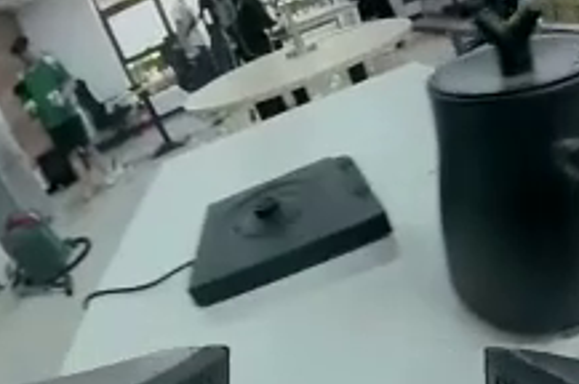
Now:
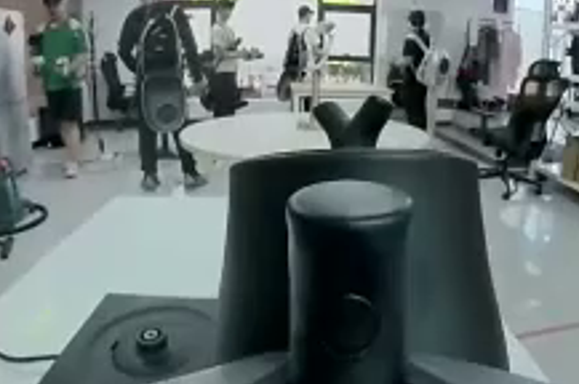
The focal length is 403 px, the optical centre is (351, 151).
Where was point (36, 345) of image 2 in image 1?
[167, 265]
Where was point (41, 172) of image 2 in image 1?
[65, 212]
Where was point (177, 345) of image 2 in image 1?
[288, 203]
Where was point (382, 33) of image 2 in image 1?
out of view
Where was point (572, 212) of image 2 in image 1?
hidden
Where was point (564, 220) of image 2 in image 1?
hidden
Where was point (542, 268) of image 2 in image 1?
hidden
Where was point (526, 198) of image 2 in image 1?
hidden
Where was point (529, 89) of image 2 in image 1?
out of view
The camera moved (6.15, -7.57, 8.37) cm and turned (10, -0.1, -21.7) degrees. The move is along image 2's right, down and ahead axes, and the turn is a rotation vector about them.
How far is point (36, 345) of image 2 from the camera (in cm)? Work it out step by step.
Same point in image 1: (167, 265)
Lens distortion: too large to triangulate
Depth by eye: about 33.0 cm
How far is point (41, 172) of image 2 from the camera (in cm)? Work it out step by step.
Same point in image 1: (65, 212)
Lens distortion: too large to triangulate
Depth by eye: about 340.2 cm
